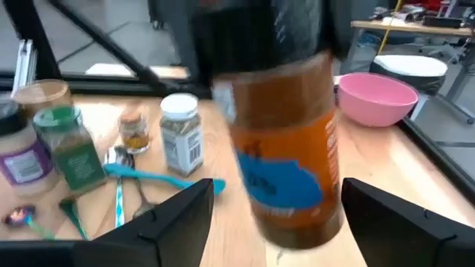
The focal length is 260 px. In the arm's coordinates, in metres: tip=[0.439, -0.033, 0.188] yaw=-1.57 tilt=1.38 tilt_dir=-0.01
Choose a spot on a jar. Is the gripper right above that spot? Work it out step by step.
Jar: pixel (286, 158)
Going straight down, the gripper lands at: (276, 187)
Error right in the picture: about -0.001 m
Error up in the picture: about -0.016 m (measured parallel to the ground, though from here the point appears above the landing spot)
Picture right, in the arm's axes = (cos(yaw), sin(yaw)) = (cos(-1.57), sin(-1.57)) = (0.001, -1.000)
Picture up, in the arm's axes = (-sin(yaw), cos(yaw)) = (1.000, 0.001)
Move = error right * picture right + error up * picture up = -0.001 * (0.001, -1.000) + (-0.016) * (1.000, 0.001) = (-0.016, 0.001) m
Goal = tip + move = (0.439, -0.033) + (-0.016, 0.001) = (0.423, -0.032) m
Length of the move = sqrt((-0.016)^2 + 0.001^2) = 0.016 m
Lined up (within 0.02 m)? 0.016 < 0.02, so yes
